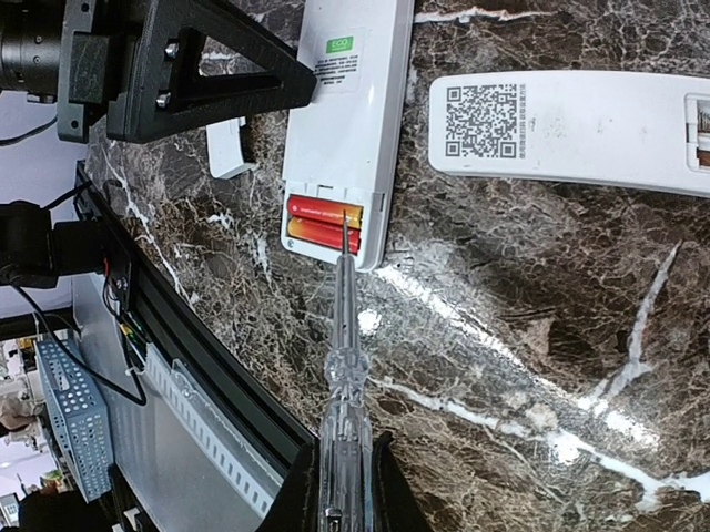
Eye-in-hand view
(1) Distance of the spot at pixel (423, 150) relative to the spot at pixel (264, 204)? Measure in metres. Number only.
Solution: 0.101
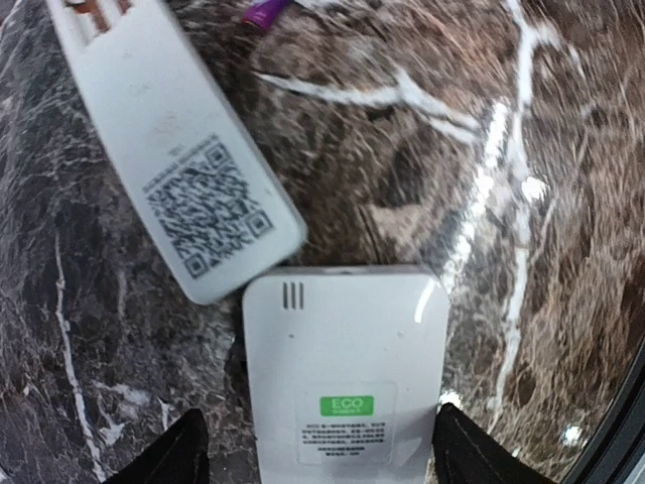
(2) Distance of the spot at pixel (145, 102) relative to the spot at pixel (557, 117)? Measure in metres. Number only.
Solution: 0.129
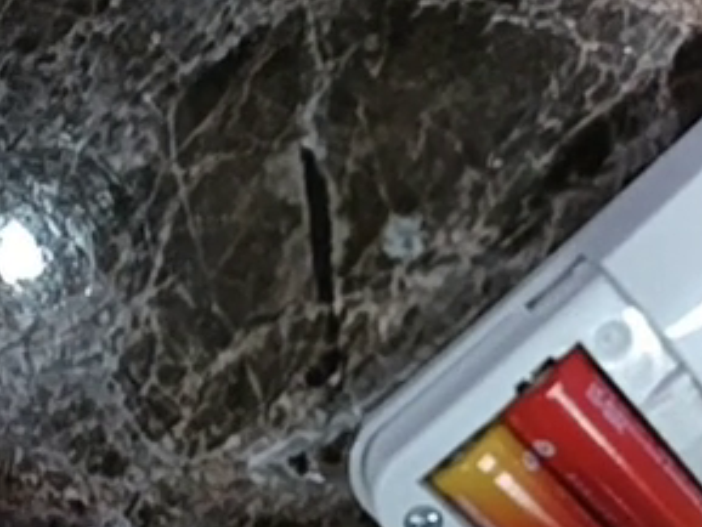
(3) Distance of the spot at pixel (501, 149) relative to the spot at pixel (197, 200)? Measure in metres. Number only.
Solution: 0.034
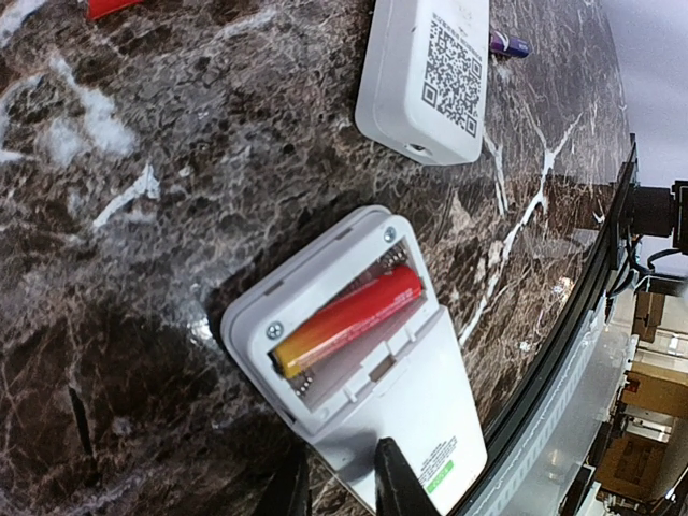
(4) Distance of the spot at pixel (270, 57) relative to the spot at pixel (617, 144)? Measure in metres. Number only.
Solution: 0.453
